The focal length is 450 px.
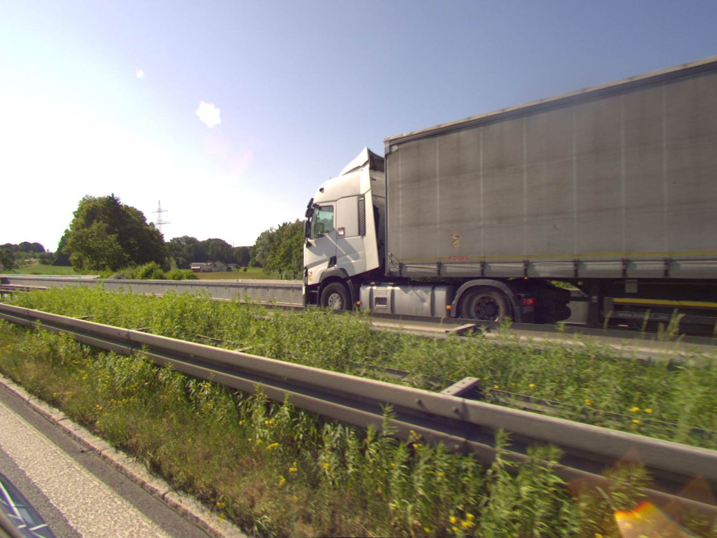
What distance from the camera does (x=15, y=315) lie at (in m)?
8.28

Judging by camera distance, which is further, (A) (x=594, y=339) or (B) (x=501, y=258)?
(B) (x=501, y=258)

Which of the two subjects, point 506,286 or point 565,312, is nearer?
point 565,312

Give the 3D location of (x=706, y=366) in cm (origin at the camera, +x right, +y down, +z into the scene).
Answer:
(196, 53, 252)

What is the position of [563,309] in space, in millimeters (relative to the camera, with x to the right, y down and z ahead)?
(3425, 656, 7495)

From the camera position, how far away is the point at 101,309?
6.86 m

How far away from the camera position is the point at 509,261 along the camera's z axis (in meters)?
7.82

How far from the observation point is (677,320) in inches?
110

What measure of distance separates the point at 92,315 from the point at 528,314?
23.5ft

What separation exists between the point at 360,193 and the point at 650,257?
5826 mm

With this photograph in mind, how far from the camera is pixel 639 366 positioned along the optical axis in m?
2.70

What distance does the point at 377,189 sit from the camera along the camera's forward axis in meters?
9.88

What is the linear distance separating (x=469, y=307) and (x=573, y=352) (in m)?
5.35

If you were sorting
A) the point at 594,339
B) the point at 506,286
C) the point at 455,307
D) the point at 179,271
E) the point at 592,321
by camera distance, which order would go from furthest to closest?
the point at 179,271
the point at 506,286
the point at 455,307
the point at 592,321
the point at 594,339

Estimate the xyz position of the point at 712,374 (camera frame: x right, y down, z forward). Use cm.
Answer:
(181, 52, 229)

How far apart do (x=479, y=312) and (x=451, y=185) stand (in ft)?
7.84

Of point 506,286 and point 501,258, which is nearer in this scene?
point 501,258

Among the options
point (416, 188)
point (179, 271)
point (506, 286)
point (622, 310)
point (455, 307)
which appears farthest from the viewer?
point (179, 271)

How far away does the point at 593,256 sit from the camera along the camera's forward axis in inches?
273

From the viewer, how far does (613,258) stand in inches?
266

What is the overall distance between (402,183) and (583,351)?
6541mm

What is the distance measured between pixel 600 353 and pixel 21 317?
30.0 feet

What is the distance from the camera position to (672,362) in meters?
2.68
